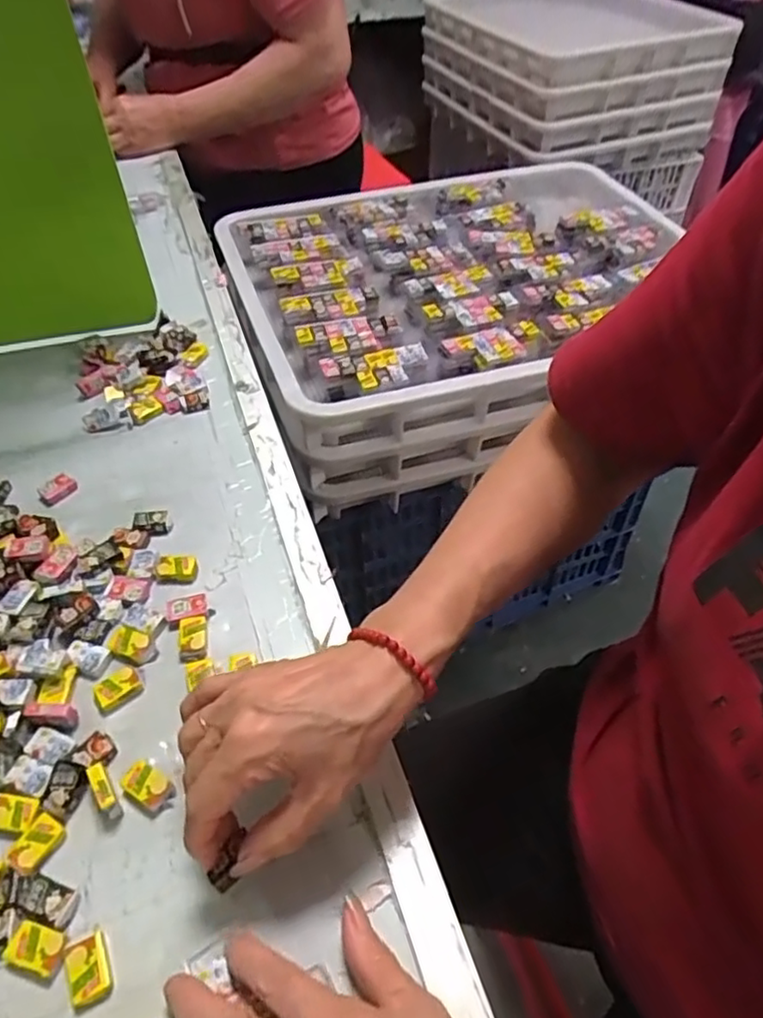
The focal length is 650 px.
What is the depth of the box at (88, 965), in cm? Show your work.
Endpoints: (82, 937), (95, 1005)
True size ≈ 3.2 cm
Size in the image = √((95 - 82)² + (1005 - 937)²) = 69 px
Distance from the camera = focal length · true size / size in the image = 650 · 3.2 / 69 = 30.1 cm
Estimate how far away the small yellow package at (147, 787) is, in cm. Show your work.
Endpoints: (127, 770), (167, 803)
True size ≈ 2.8 cm
Size in the image = √((167 - 127)² + (803 - 770)²) = 52 px
Distance from the camera = focal length · true size / size in the image = 650 · 2.8 / 52 = 35.0 cm
